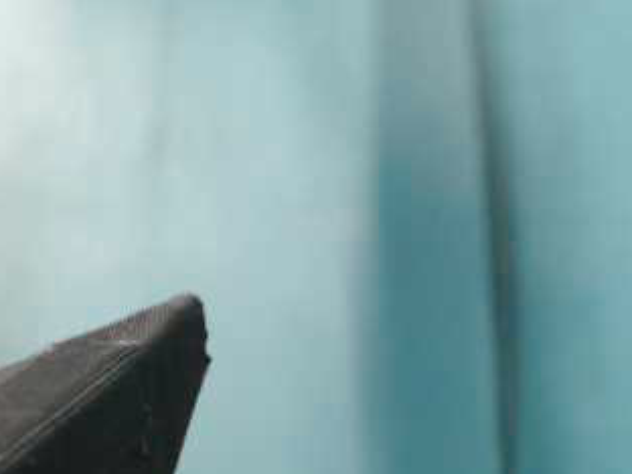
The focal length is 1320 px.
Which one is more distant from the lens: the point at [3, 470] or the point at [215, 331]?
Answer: the point at [215, 331]
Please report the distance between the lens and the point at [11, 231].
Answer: 19.7in
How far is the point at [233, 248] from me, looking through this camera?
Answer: 19.7in
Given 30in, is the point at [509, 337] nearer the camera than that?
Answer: yes
